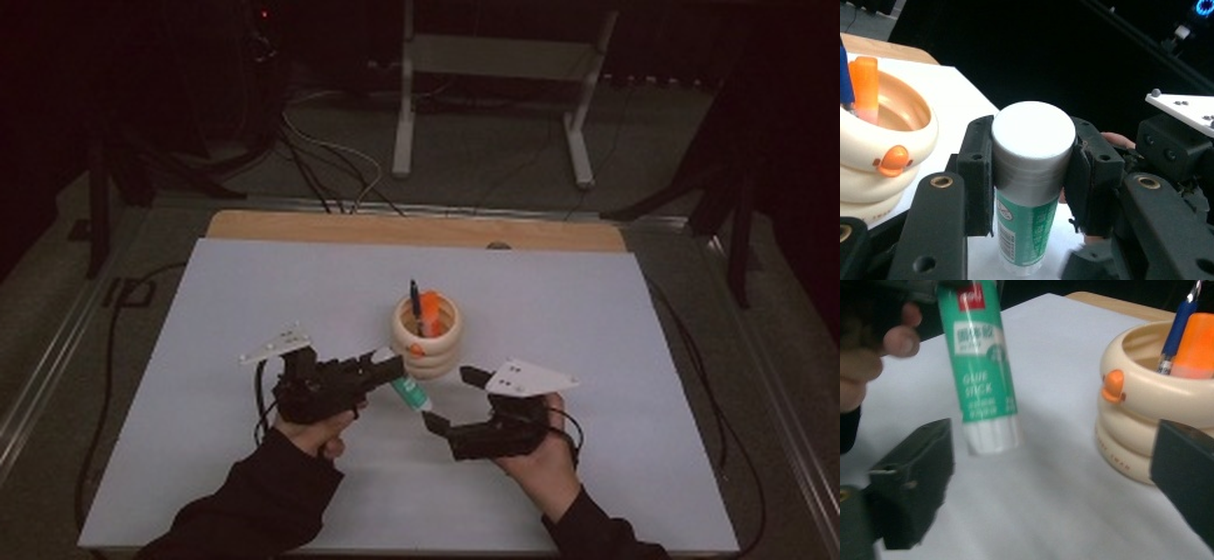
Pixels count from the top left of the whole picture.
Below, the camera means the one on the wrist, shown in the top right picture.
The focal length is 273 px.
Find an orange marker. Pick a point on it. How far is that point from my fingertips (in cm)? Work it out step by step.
Where the fingertips would meet: pixel (1025, 148), depth ~ 11.4 cm
Orange marker: pixel (865, 86), depth ~ 19.8 cm
Ahead = object depth - fingertip depth = 19.8 - 11.4 = 8.4 cm
Right of the fingertips ~ -11.0 cm
Down from the fingertips ~ -3.9 cm
Total distance = sqrt(ahead**2 + right**2 + down**2) = sqrt(8.4**2 + (-11.0)**2 + (-3.9)**2) = 14.4 cm
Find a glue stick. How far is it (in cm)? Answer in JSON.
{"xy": [1025, 186], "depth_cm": 9.5}
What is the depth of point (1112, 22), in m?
1.017
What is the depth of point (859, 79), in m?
0.194
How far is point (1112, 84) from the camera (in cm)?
103.5
